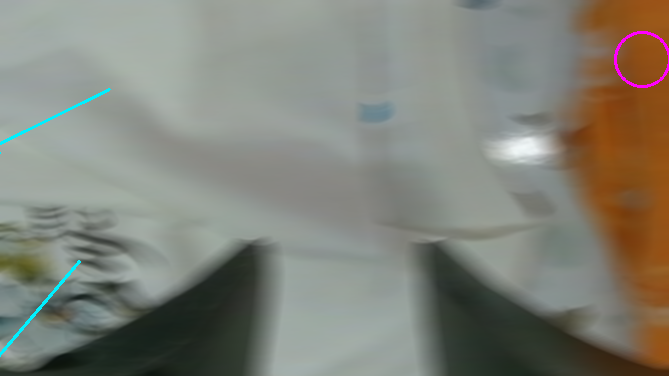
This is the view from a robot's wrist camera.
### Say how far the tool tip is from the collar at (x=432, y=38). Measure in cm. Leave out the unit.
13.1

